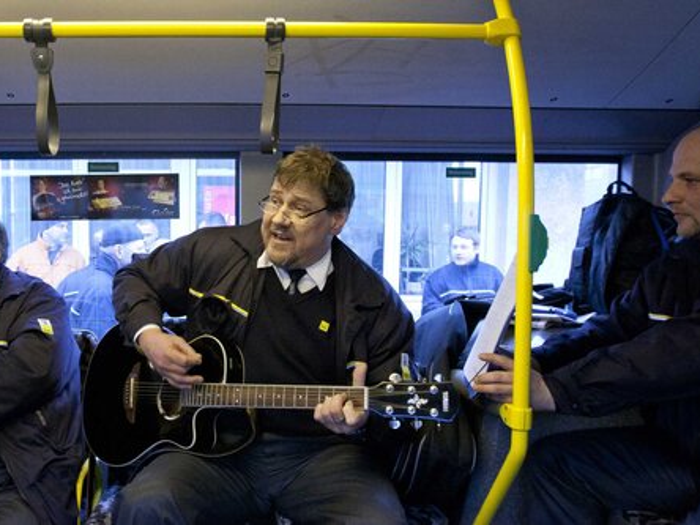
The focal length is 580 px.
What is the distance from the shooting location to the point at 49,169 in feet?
11.0

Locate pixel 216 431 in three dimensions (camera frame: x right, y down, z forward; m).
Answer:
(-0.52, 0.65, 2.19)

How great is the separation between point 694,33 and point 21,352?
3.13 m

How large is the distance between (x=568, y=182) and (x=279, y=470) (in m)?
2.73

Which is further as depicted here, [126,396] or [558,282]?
[558,282]

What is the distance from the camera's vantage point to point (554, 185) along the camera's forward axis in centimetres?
391

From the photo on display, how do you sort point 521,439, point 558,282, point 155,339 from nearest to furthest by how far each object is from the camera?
1. point 521,439
2. point 155,339
3. point 558,282

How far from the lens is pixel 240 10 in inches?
92.5

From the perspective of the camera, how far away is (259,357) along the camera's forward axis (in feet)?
7.53

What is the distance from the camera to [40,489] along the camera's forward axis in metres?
2.08

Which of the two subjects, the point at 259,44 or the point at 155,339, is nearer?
the point at 155,339

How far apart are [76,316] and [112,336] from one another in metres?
1.34

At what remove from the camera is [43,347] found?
2.20m

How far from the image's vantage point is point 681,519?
6.82 feet

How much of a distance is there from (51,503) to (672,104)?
138 inches

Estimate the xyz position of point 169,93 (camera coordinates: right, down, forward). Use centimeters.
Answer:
(-94, -87, 290)

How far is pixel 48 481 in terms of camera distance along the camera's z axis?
6.95 ft

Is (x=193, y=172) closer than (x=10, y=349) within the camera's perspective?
No

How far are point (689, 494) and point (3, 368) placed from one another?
250cm

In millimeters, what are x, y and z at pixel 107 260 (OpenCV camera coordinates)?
(-1505, -10, 3439)

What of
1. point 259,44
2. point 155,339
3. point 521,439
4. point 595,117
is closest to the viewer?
point 521,439

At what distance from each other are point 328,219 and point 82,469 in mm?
1390

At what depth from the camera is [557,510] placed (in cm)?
217
